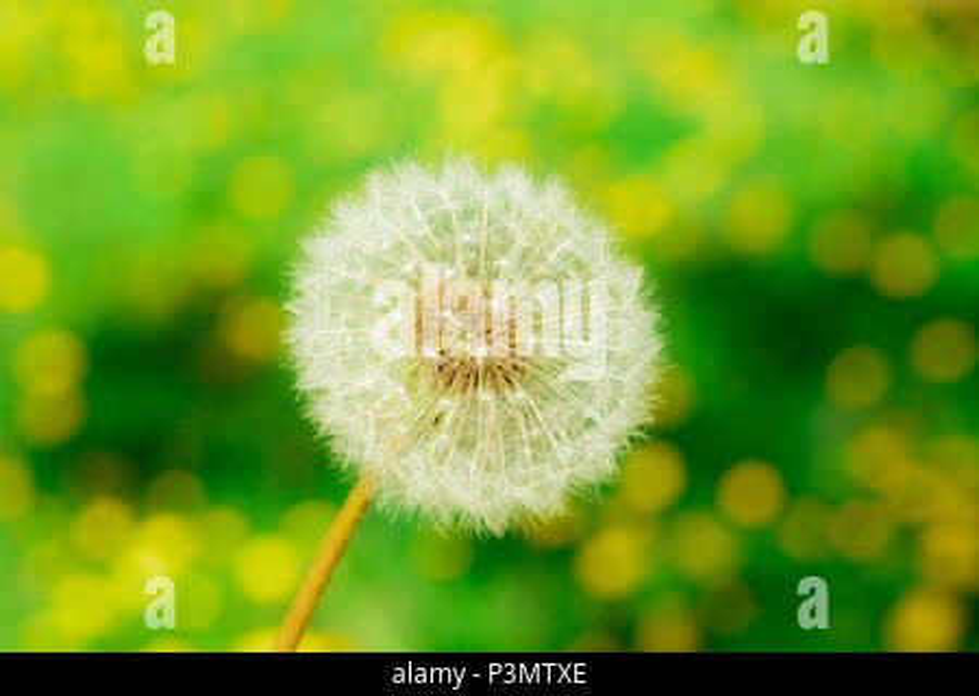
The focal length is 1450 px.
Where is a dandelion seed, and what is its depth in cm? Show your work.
Location: (473, 346)
Opposite edges: (386, 172), (551, 516)
Size in the image = sqrt((551 - 386)^2 + (516 - 172)^2) = 382 px
Real size: about 4.6 cm
Distance from the camera = focal length * real size / size in the image = 1450 * 4.6 / 382 = 17.5 cm
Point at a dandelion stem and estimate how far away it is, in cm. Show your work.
Location: (323, 568)
Opposite edges: (281, 651), (366, 477)
Size in the image = sqrt((366 - 281)^2 + (651 - 477)^2) = 194 px
Real size: about 2.2 cm
Distance from the camera = focal length * real size / size in the image = 1450 * 2.2 / 194 = 16.4 cm
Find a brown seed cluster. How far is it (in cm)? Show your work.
Location: (468, 340)
Opposite edges: (418, 299), (514, 383)
Size in the image = sqrt((514 - 418)^2 + (383 - 299)^2) = 128 px
Real size: about 1.5 cm
Distance from the camera = focal length * real size / size in the image = 1450 * 1.5 / 128 = 17.0 cm
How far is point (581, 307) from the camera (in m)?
0.175
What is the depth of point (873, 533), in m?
0.237
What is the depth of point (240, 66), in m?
0.237
